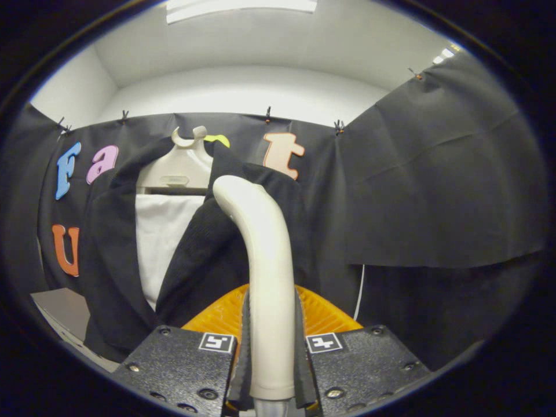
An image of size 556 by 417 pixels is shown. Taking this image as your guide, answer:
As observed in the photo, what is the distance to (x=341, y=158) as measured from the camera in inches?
33.66

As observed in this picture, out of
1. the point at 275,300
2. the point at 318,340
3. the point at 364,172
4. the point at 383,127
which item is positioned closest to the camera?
the point at 318,340

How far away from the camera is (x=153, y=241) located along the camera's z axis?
0.21 m

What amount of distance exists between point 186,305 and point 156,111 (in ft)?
3.38

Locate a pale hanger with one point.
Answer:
(178, 168)

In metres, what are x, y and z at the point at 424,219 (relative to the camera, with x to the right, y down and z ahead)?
(0.410, 0.032, 0.401)

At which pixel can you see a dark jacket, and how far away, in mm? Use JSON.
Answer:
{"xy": [211, 243], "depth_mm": 206}

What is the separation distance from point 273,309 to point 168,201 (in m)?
0.22

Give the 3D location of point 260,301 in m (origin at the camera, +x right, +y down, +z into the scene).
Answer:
(-0.010, 0.062, 0.096)

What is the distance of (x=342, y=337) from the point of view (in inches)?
2.40

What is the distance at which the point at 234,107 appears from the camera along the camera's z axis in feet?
2.66

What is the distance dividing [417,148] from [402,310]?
0.64m

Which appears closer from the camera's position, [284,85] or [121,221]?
[121,221]

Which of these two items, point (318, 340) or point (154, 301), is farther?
point (154, 301)

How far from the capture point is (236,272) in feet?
0.71

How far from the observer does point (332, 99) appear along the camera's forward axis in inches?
38.57

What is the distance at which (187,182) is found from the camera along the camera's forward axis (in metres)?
0.26

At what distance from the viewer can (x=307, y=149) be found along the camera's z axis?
0.86 m

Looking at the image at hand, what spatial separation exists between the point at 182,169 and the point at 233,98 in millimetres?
846

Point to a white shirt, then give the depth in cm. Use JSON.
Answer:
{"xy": [163, 238], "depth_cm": 21.8}
